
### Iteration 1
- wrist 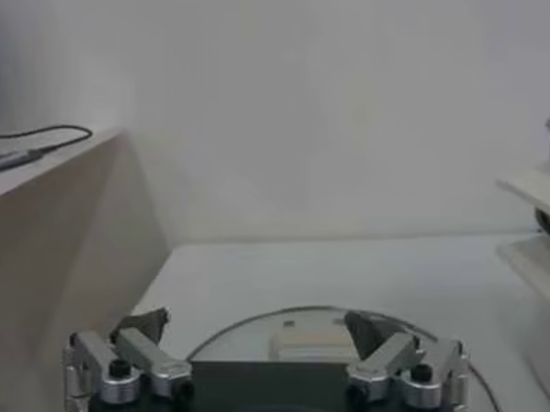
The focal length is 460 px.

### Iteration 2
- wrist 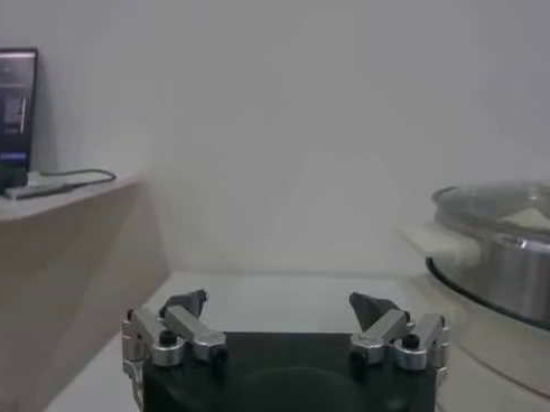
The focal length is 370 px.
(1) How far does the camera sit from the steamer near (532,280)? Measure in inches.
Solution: 10.8 inches.
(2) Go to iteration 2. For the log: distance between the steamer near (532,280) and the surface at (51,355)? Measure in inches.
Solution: 38.3 inches.
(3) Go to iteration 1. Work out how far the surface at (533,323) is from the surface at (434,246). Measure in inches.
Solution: 7.4 inches.
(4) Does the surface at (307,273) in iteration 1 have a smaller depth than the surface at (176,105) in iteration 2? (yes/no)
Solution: Yes.
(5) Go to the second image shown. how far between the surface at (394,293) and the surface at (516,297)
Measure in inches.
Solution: 15.1 inches.
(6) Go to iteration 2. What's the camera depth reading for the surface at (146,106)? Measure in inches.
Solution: 28.8 inches.
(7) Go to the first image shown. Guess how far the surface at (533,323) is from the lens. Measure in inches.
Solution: 19.2 inches.
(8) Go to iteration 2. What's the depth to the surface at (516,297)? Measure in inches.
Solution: 11.2 inches.
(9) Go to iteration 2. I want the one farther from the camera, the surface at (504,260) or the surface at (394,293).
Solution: The surface at (394,293).
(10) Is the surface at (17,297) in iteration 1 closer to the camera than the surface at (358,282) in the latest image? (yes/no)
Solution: No.
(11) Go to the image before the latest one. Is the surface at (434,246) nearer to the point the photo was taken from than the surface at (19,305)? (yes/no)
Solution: Yes.
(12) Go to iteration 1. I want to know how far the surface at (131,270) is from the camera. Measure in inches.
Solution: 30.7 inches.
